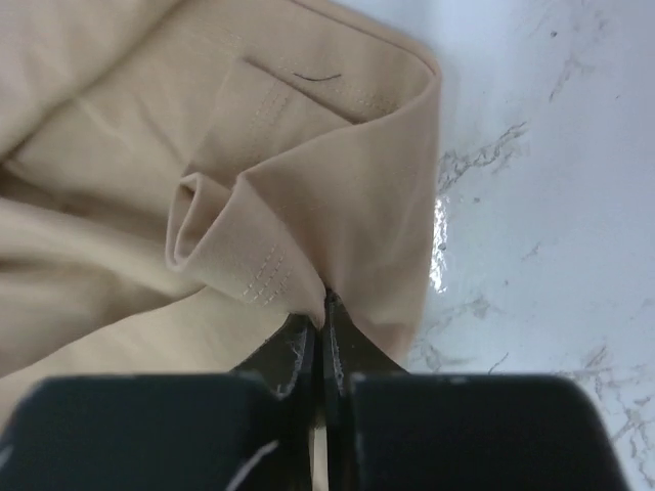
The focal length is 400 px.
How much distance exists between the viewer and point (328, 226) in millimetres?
134

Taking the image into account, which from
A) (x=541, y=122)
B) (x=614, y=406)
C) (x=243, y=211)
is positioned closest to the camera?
(x=243, y=211)

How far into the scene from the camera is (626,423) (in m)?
0.156

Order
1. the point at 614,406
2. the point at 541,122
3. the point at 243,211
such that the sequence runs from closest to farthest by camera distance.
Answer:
1. the point at 243,211
2. the point at 541,122
3. the point at 614,406

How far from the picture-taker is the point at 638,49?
0.125 meters

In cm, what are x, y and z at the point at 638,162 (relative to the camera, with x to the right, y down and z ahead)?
(10.5, -2.8, 13.3)

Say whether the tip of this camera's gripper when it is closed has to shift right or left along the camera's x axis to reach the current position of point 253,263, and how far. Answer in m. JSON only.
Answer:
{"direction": "left", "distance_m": 0.019}

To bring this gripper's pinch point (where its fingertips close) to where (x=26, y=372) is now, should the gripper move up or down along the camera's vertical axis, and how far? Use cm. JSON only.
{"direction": "down", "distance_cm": 3.0}

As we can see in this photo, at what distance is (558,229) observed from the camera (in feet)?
0.465

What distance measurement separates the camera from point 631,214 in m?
0.137

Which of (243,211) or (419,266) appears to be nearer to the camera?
(243,211)

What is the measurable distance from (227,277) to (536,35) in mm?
124

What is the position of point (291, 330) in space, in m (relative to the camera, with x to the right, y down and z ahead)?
(-0.009, 0.022, 0.104)

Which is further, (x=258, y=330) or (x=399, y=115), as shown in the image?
(x=258, y=330)

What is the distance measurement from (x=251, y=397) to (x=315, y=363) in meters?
0.053

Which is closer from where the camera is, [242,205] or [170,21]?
[242,205]

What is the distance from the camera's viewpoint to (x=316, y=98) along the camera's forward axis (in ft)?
0.458

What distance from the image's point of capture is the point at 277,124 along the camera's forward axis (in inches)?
5.54

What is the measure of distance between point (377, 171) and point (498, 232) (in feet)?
0.170

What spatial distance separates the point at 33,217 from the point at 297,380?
12.8cm

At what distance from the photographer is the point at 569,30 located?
4.98 inches

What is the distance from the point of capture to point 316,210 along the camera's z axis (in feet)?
0.435

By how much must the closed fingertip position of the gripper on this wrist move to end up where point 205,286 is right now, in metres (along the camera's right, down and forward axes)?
(-0.043, -0.006, 0.001)

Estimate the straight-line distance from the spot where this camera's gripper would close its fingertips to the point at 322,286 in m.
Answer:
0.018

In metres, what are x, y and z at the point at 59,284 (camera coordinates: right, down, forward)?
(-0.110, 0.016, 0.165)

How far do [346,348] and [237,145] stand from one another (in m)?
0.087

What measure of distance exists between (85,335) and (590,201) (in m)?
0.205
